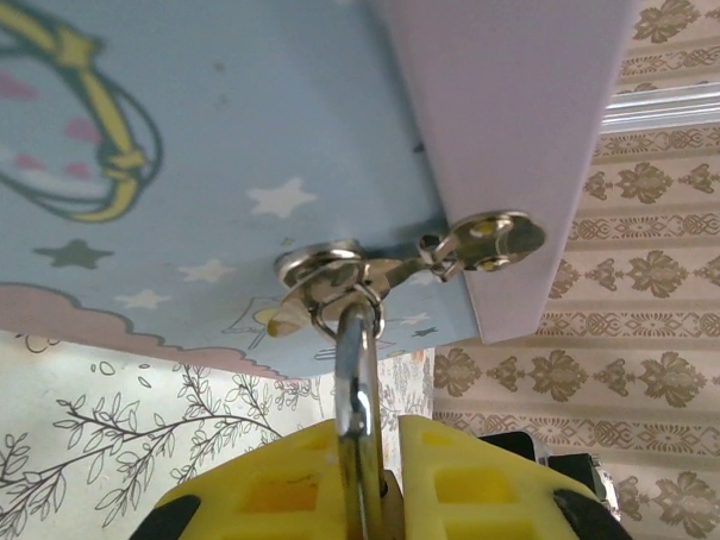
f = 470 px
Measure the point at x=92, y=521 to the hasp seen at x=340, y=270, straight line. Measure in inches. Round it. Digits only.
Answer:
4
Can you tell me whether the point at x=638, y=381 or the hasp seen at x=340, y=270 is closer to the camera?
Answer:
hasp seen at x=340, y=270
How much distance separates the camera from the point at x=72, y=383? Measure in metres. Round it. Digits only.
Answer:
0.11
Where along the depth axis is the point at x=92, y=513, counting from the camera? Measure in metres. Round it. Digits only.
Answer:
0.11
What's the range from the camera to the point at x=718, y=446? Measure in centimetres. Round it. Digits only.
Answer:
53
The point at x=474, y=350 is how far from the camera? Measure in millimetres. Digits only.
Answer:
655
